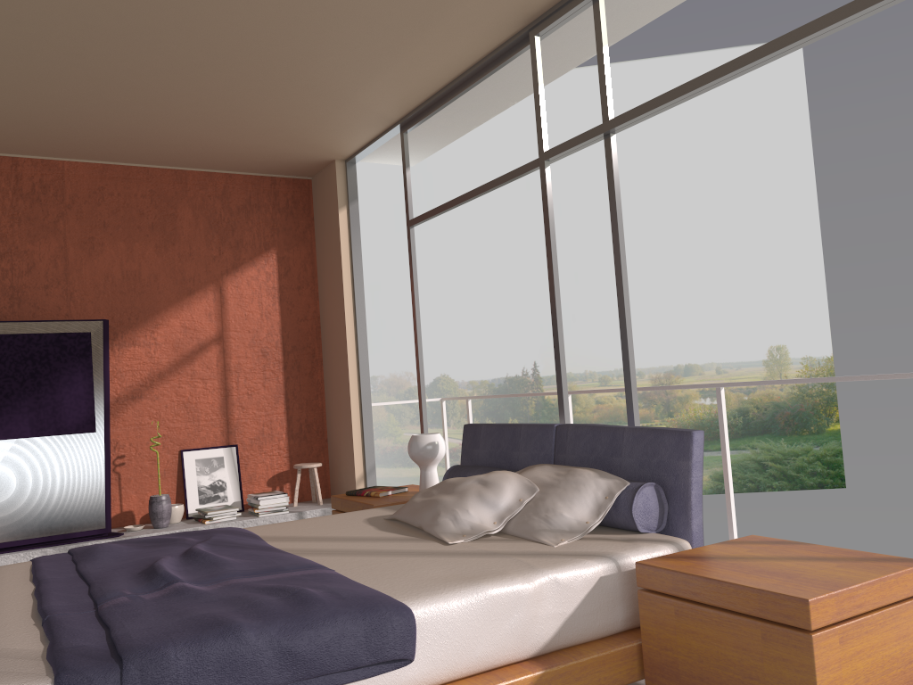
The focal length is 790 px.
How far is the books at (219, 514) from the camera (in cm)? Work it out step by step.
Edge pixels: (200, 518), (238, 512)
True span ≈ 29.9 cm
Span in the image = √((238 - 200)² + (518 - 512)²) = 38 px
Distance from the camera = focal length · true span / span in the image = 790 · 29.9 / 38 = 621.6 cm
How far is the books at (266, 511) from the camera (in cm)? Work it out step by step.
Edge pixels: (249, 510), (288, 510)
True span ≈ 31.3 cm
Span in the image = 288 - 249 = 39 px
Distance from the camera = focal length · true span / span in the image = 790 · 31.3 / 39 = 634.0 cm
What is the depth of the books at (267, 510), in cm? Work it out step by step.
Edge pixels: (251, 509), (287, 509)
True span ≈ 28.9 cm
Span in the image = 287 - 251 = 36 px
Distance from the camera = focal length · true span / span in the image = 790 · 28.9 / 36 = 634.2 cm
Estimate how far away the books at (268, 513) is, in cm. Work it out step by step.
Edge pixels: (247, 512), (289, 512)
True span ≈ 33.6 cm
Span in the image = 289 - 247 = 42 px
Distance from the camera = focal length · true span / span in the image = 790 · 33.6 / 42 = 632.0 cm
